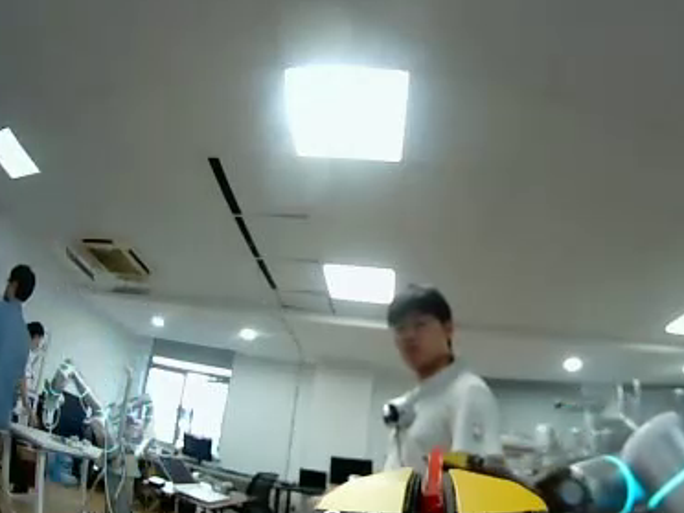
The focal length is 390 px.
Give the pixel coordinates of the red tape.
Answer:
(433, 497)

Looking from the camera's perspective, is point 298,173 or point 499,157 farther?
point 298,173

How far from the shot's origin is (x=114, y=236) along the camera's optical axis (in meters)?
3.291

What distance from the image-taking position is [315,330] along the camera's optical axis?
168.26 inches

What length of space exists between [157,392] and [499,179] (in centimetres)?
561.9

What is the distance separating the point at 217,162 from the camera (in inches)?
92.41

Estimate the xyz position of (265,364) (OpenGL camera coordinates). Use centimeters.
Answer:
(-110.4, -146.1, -522.9)

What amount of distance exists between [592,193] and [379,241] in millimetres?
1511

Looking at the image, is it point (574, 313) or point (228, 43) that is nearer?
point (228, 43)

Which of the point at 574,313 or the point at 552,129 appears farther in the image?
the point at 574,313

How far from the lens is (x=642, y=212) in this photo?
1.974 m

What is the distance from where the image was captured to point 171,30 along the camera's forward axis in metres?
1.557

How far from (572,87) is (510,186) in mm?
775

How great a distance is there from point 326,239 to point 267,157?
0.873m

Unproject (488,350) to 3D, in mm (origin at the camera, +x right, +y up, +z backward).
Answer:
(1622, -1050, -4056)

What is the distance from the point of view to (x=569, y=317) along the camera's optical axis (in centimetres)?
335.6

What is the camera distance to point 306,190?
8.156 ft

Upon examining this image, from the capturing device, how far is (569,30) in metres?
1.239
